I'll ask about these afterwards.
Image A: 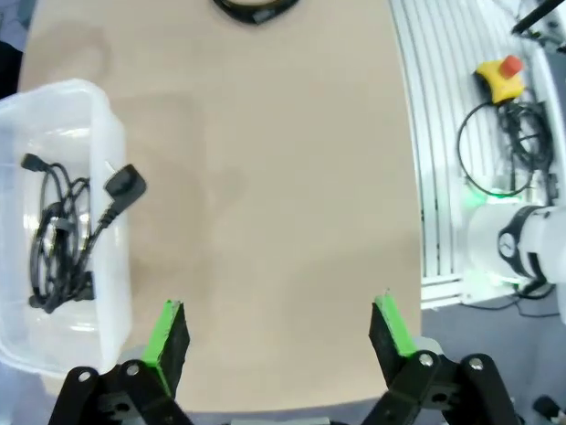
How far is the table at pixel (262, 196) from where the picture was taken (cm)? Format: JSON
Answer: {"value_cm": 40.6}
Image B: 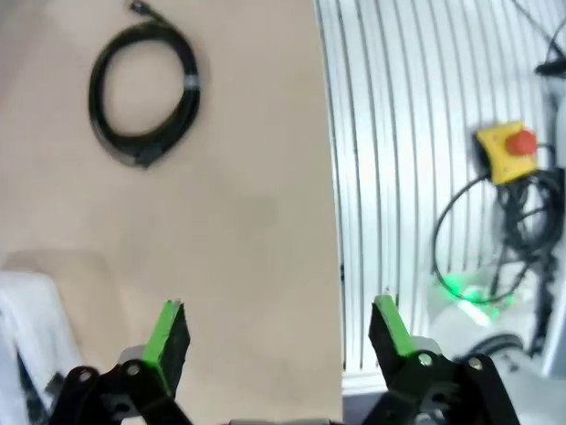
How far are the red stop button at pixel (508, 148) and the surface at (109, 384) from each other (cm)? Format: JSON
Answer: {"value_cm": 50.2}
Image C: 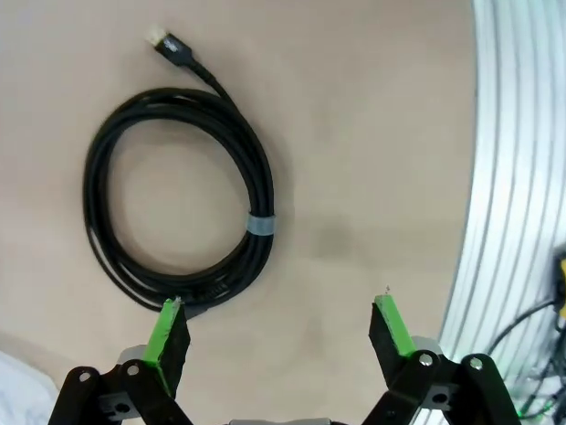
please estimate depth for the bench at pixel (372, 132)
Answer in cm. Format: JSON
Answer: {"value_cm": 19.0}
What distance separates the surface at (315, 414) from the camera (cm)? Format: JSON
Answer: {"value_cm": 25.0}
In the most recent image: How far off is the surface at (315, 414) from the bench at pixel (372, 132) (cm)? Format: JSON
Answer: {"value_cm": 23.2}
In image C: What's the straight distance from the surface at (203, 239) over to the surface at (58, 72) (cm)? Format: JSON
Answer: {"value_cm": 17.3}
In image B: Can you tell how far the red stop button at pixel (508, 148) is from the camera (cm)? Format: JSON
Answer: {"value_cm": 38.7}
